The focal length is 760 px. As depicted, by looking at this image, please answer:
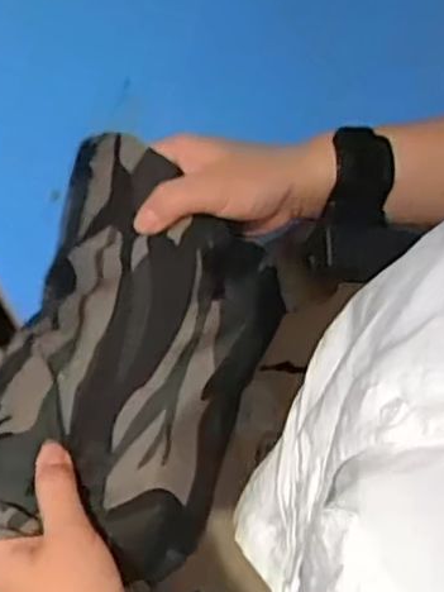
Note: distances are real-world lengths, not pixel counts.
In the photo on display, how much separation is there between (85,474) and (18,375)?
72 millimetres

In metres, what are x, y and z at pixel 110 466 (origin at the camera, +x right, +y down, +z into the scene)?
(-0.058, 0.089, 0.400)

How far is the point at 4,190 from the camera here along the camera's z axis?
0.945 metres

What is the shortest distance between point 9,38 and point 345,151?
52.8 centimetres

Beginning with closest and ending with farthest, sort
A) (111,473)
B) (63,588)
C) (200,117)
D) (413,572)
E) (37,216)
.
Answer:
(413,572) → (63,588) → (111,473) → (37,216) → (200,117)

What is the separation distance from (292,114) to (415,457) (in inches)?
37.24

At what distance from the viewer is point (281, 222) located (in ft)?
1.515

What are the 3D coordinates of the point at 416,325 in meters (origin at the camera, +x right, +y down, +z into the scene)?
(0.073, 0.011, 0.295)

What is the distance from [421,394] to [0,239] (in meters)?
0.791

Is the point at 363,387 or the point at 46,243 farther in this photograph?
the point at 46,243

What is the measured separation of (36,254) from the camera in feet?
3.296

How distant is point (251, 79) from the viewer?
3.582ft

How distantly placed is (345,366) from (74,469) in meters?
0.154

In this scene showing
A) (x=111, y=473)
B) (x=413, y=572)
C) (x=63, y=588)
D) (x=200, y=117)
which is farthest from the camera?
(x=200, y=117)

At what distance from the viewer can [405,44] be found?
3.683 ft

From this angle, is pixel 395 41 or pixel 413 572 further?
pixel 395 41

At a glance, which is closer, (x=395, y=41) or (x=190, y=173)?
(x=190, y=173)

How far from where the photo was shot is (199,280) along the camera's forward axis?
0.423 meters

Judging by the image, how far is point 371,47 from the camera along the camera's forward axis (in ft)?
3.681

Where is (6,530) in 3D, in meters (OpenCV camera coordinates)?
(-0.108, 0.118, 0.384)

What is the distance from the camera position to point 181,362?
416mm

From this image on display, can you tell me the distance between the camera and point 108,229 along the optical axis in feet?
1.419

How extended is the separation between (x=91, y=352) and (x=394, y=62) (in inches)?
35.33
